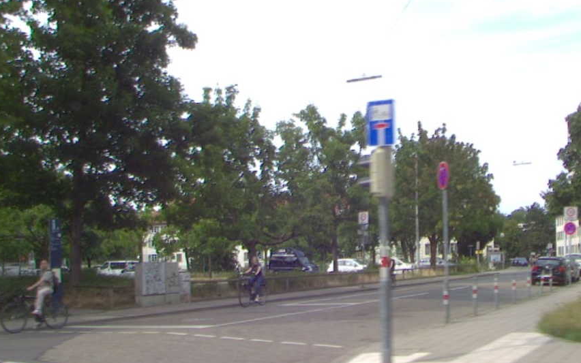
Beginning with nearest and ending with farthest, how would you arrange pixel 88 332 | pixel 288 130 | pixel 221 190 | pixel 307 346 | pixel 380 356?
1. pixel 380 356
2. pixel 307 346
3. pixel 88 332
4. pixel 221 190
5. pixel 288 130

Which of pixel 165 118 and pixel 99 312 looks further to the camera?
pixel 165 118

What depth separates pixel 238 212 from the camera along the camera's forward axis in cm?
3313

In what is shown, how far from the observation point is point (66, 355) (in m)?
10.7

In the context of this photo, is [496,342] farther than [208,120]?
No

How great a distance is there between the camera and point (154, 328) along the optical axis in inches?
606

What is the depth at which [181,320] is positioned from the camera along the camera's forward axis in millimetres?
17920

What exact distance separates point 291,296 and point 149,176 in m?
8.34

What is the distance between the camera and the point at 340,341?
12.7 metres

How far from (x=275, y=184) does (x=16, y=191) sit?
12644 millimetres

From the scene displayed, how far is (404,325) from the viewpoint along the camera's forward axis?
51.6 ft

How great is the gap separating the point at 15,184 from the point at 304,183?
693 inches

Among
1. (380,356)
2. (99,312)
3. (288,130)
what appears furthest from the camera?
(288,130)

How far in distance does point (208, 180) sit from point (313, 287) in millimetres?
8193

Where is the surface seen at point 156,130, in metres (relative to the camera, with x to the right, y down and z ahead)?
(-4.58, -1.64, 23.50)

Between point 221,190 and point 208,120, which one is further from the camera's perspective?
point 221,190

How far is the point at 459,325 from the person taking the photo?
567 inches

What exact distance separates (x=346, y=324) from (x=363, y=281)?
2331 centimetres

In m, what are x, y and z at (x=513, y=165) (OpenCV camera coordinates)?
(16.30, -1.09, 48.95)

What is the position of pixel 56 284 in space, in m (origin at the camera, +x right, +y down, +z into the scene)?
(-5.85, 2.49, 16.74)

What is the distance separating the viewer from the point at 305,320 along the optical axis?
16.6 meters

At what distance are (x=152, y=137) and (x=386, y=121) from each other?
15.7 meters

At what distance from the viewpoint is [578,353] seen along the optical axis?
930 centimetres
